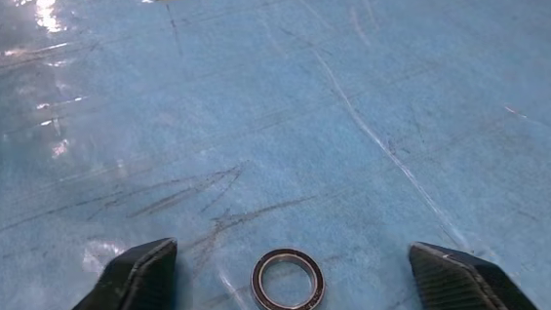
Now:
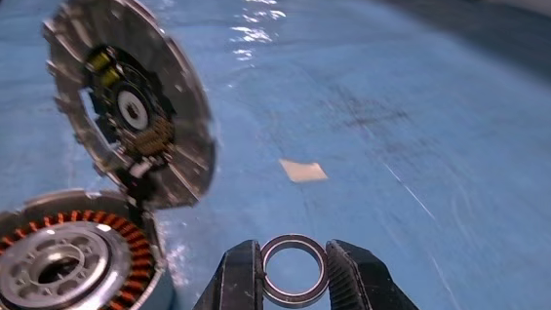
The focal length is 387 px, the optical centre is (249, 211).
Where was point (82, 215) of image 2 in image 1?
out of view
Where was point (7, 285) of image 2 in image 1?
out of view
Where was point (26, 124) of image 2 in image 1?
out of view
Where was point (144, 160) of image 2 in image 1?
out of view
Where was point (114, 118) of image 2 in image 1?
out of view
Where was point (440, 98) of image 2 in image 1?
out of view
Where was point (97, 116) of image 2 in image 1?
out of view
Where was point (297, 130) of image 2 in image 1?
out of view
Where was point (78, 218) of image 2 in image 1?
out of view
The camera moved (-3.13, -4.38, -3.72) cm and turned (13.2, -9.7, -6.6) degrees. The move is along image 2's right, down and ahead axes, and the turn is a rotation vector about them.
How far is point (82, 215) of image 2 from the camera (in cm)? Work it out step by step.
In image 1: out of view, so can't triangulate
Depth ≈ 19.1 cm
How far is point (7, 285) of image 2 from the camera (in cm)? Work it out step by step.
In image 1: out of view, so can't triangulate
Depth ≈ 15.2 cm
